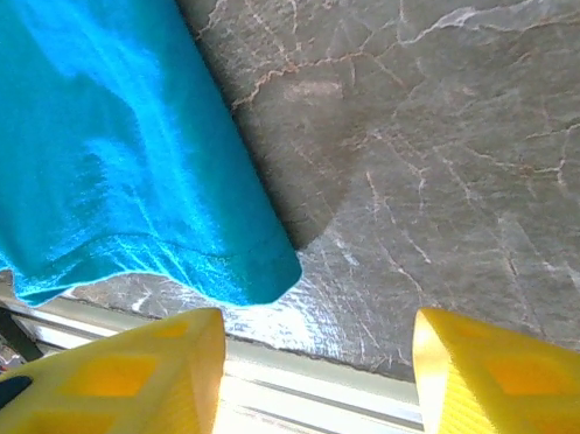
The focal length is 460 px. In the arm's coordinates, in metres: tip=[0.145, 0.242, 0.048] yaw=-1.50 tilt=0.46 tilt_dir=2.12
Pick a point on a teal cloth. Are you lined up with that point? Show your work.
Teal cloth: at (95, 159)
Going straight down, the gripper lands at: (373, 221)
Offset right in the image ~ -0.081 m
Offset up in the image ~ 0.004 m
Image right, in the arm's axes = (cos(yaw), sin(yaw)) = (cos(-1.50), sin(-1.50)) = (0.071, -0.997)
Image up, in the arm's axes = (-sin(yaw), cos(yaw)) = (0.997, 0.071)
Move = offset right * image right + offset up * image up = -0.081 * (0.071, -0.997) + 0.004 * (0.997, 0.071) = (-0.002, 0.081) m
Target = tip + move = (0.145, 0.242) + (-0.002, 0.081) = (0.143, 0.323) m
Distance to move = sqrt((-0.002)**2 + 0.081**2) = 0.081 m
Lined up (within 0.02 m)? 0.081 >= 0.02, so no
